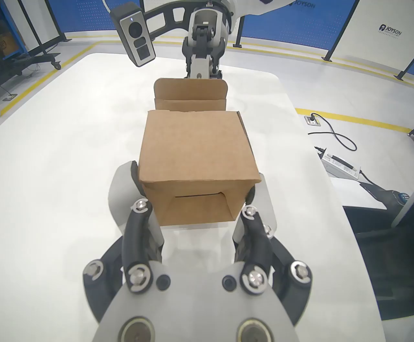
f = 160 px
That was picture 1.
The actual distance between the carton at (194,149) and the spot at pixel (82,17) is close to 3.7 m.
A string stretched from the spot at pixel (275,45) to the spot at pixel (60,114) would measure 3.3 m.
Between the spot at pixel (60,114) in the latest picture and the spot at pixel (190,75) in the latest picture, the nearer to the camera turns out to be the spot at pixel (190,75) in the latest picture.
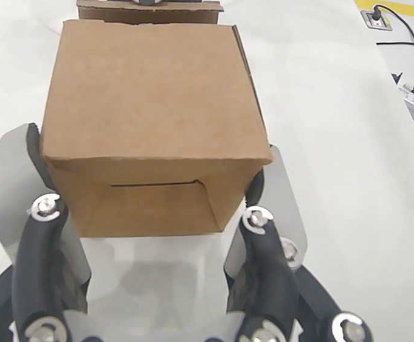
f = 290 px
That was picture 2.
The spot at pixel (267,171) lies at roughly 0.1 m from the camera.
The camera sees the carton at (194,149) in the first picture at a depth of 0.1 m.
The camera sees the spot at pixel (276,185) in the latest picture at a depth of 0.1 m.
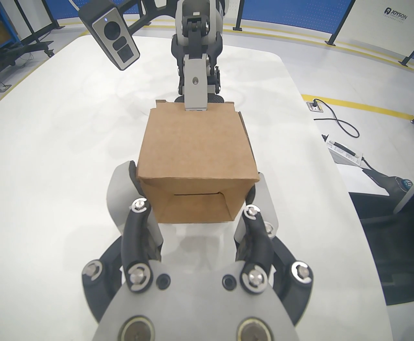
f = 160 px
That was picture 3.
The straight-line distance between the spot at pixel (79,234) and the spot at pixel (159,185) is 0.1 m.
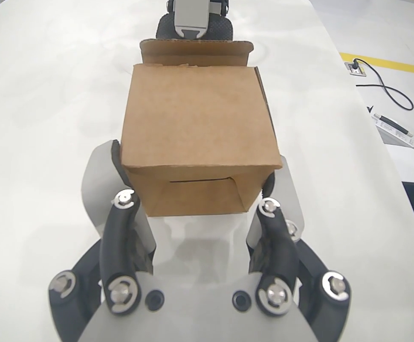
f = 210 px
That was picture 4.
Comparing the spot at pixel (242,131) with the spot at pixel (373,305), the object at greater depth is the spot at pixel (373,305).
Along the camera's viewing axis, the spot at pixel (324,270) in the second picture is 0.2 m out.
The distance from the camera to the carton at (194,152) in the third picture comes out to 0.1 m.
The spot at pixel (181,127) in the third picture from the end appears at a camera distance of 0.1 m.
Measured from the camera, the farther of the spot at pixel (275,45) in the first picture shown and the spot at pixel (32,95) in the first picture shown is the spot at pixel (275,45) in the first picture shown.
